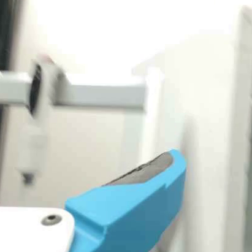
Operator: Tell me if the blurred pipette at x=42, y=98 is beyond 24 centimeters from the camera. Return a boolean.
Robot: true
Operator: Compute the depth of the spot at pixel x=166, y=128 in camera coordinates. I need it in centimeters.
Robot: 39.1
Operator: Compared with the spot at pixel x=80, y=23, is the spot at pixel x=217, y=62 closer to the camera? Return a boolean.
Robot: true
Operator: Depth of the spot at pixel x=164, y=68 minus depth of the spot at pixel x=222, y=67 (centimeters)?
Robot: 16.5
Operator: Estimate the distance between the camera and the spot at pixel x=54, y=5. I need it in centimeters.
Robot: 105.7
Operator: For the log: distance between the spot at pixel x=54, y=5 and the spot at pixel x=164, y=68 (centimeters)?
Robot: 73.0
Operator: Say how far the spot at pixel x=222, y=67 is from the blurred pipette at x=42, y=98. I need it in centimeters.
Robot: 25.3
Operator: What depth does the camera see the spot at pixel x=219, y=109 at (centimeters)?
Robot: 35.8
